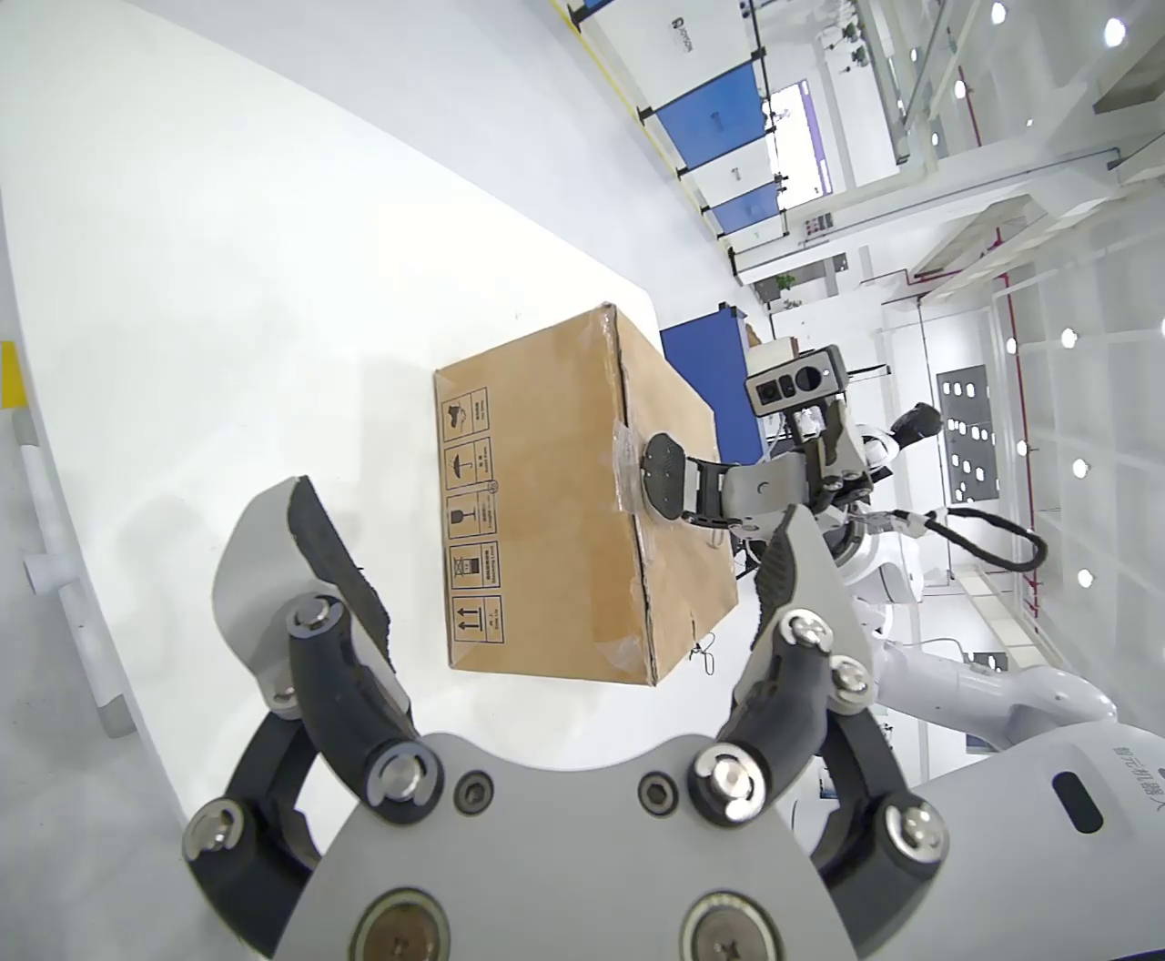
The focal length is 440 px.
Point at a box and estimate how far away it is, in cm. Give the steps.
Location: (546, 509)
Edges: (576, 314), (594, 681)
Size in pixels = sqrt((594 - 576)^2 + (681 - 314)^2) = 367 px
Actual size: about 24.1 cm
Depth = focal length * actual size / size in pixels = 440 * 24.1 / 367 = 28.9 cm
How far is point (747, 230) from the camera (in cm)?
532.4
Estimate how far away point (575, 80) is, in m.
2.660
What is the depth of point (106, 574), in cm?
16.9
